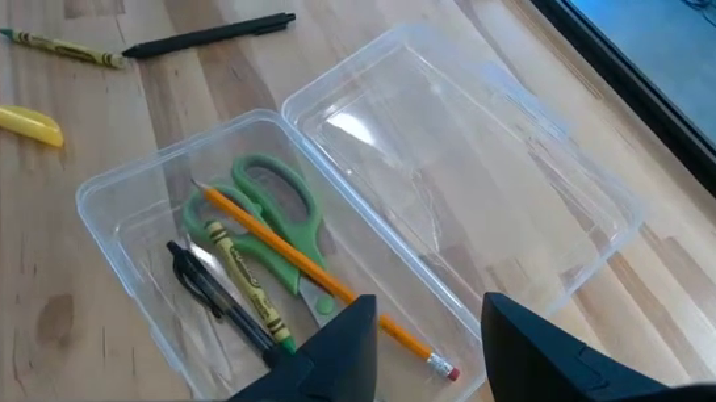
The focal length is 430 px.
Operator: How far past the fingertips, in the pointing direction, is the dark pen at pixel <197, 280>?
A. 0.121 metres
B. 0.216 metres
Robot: A. 0.121 metres
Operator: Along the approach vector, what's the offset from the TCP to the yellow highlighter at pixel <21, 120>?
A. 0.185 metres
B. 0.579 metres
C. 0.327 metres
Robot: A. 0.185 metres
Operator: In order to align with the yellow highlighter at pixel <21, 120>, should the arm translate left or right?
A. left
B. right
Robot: A. left
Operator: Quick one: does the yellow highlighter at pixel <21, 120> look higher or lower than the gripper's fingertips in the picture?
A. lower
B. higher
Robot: B. higher
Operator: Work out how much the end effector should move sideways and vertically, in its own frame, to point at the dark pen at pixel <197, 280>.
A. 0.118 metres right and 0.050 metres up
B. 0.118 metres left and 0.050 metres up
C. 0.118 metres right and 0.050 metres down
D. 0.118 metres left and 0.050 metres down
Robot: D. 0.118 metres left and 0.050 metres down
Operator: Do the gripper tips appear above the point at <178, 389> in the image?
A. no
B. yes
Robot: B. yes
